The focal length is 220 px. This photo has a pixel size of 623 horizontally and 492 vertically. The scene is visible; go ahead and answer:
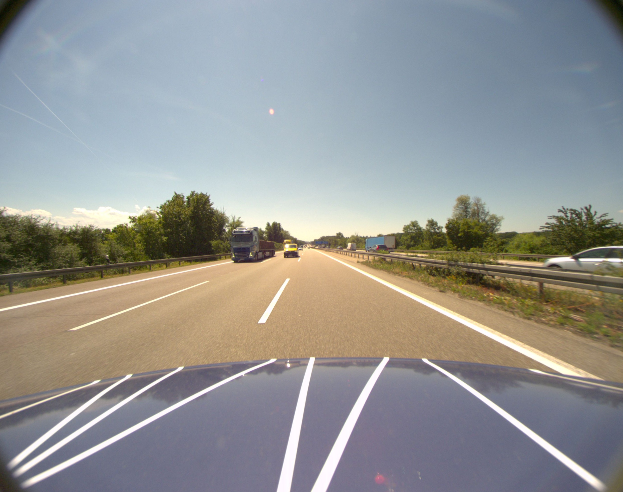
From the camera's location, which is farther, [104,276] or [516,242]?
[516,242]

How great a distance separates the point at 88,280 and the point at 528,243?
4805 cm

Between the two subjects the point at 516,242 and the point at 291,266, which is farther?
the point at 516,242

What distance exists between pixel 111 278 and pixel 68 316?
10403 mm

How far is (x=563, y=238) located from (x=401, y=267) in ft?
112

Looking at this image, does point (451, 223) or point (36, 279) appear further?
point (451, 223)

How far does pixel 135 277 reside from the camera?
13801mm

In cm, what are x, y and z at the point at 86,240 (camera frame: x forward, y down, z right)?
(1615, -61, -1669)

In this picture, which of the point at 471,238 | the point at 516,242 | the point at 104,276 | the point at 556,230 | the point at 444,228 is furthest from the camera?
the point at 444,228

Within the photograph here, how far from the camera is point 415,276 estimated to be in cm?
1089

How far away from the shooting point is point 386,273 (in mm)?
12230

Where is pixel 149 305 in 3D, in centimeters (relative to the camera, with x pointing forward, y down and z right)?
(674, 176, -502)

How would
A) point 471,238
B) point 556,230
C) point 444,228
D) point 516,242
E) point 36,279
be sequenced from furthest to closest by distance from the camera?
point 444,228
point 471,238
point 516,242
point 556,230
point 36,279

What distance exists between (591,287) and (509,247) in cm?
3824

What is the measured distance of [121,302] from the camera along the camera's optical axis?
23.5ft

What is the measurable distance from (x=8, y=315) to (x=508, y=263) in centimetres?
3226

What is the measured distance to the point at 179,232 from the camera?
90.3 ft

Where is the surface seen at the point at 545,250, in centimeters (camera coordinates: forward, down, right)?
(2507, 19, 2662)

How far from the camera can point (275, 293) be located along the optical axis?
25.2 ft

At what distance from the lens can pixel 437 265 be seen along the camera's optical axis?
357 inches

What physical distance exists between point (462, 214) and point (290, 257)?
3690 cm

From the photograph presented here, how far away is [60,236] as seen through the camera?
1498cm

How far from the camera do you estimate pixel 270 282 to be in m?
10.0
